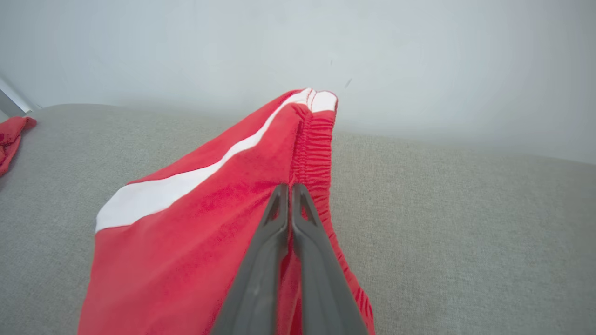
How far is point (541, 118) from me, looking through this camera (metres)? Return JSON.
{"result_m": 0.339}
Of point (443, 185) and point (342, 138), is the latter farther from the camera? Return JSON.
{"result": true}
Point (492, 98) or point (401, 256), farther from camera? Return JSON.
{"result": "point (492, 98)"}
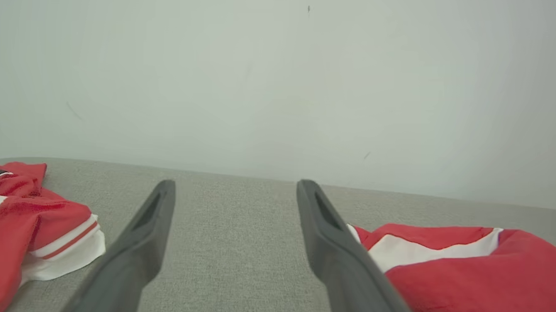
How far is point (444, 199) from me, looking through this camera (metres)? Return JSON.
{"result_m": 0.508}
Of point (295, 124) and point (181, 3), is the latter farther from the camera? Return JSON.
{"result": false}
Point (40, 151) or point (301, 304), farther from camera? Return JSON.
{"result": "point (40, 151)"}
